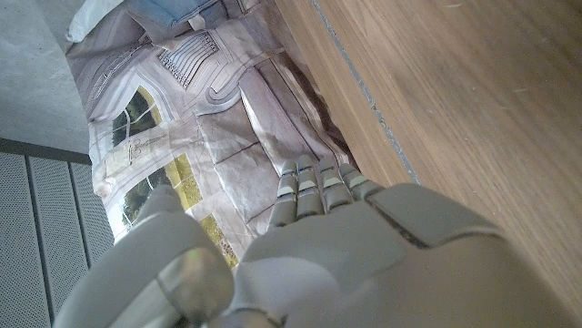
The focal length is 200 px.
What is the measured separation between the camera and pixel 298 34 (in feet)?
1.88

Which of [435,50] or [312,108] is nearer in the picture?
[435,50]

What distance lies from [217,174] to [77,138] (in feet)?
4.23

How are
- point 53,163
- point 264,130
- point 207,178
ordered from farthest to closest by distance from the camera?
point 53,163
point 264,130
point 207,178

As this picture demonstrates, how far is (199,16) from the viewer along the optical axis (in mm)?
730

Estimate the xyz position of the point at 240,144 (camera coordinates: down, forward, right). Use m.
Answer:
(-0.069, 0.609, -0.139)

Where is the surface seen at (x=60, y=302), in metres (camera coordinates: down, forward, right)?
(0.583, 0.964, -1.076)

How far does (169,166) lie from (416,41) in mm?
624

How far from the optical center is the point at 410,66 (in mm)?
210

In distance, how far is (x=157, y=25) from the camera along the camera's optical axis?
2.522 ft

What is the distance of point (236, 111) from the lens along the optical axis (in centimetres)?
65.8

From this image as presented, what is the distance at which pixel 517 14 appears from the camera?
0.11 meters

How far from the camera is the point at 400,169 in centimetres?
32.8

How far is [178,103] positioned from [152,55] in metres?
0.17

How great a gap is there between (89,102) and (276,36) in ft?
2.40

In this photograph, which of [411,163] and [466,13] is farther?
[411,163]

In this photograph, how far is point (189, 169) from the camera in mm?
583

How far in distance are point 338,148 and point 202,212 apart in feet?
1.38

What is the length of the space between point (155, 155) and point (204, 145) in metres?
0.15

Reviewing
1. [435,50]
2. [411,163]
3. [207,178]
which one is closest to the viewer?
[435,50]

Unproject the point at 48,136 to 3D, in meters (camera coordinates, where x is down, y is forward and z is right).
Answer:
(-0.174, 1.153, -1.355)

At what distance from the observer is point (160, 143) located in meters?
0.64

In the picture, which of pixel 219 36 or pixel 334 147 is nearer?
pixel 334 147
